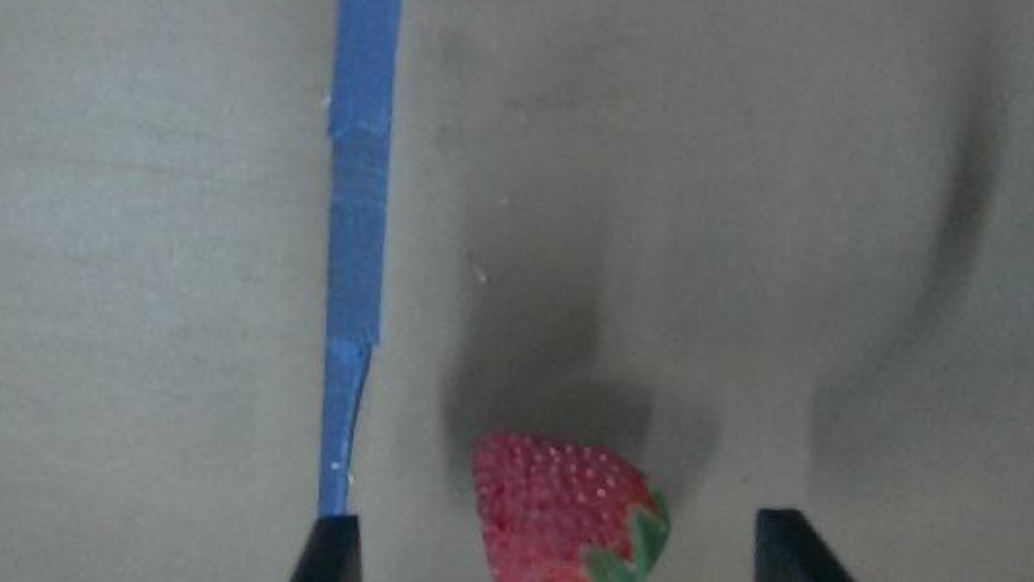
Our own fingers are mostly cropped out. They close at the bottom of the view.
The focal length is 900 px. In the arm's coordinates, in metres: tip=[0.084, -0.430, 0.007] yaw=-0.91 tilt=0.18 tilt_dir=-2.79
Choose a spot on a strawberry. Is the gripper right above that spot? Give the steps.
Strawberry: at (573, 519)
Going straight down, the gripper lands at: (556, 554)
Offset right in the picture: about 0.003 m
Offset up in the picture: about 0.008 m
Picture right, in the arm's axes = (cos(yaw), sin(yaw)) = (cos(-0.91), sin(-0.91)) = (0.614, -0.790)
Picture up, in the arm's axes = (-sin(yaw), cos(yaw)) = (0.790, 0.614)
Move = offset right * picture right + offset up * picture up = 0.003 * (0.614, -0.790) + 0.008 * (0.790, 0.614) = (0.008, 0.003) m
Target = tip + move = (0.084, -0.430) + (0.008, 0.003) = (0.092, -0.427) m
Length of the move = sqrt(0.008^2 + 0.003^2) = 0.009 m
Lined up (within 0.02 m)? 0.009 < 0.02, so yes
